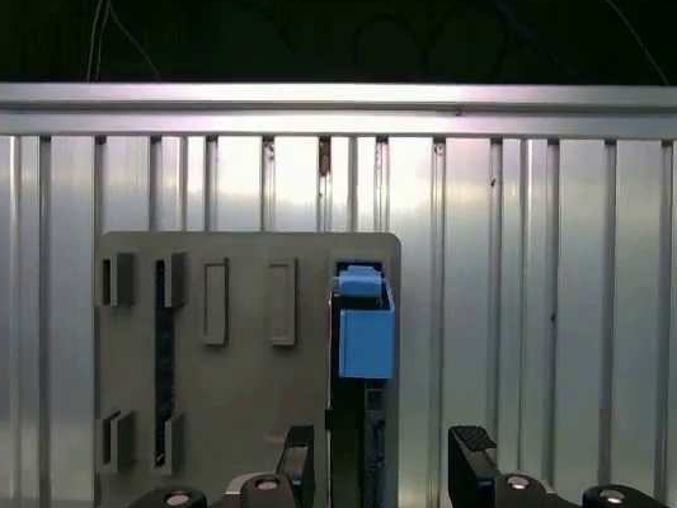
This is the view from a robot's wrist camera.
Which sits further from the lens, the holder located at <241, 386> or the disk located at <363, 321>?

the holder

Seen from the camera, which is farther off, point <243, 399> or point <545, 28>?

point <545, 28>

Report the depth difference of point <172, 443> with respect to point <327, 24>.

-33.6 in

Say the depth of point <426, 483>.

13.9 in

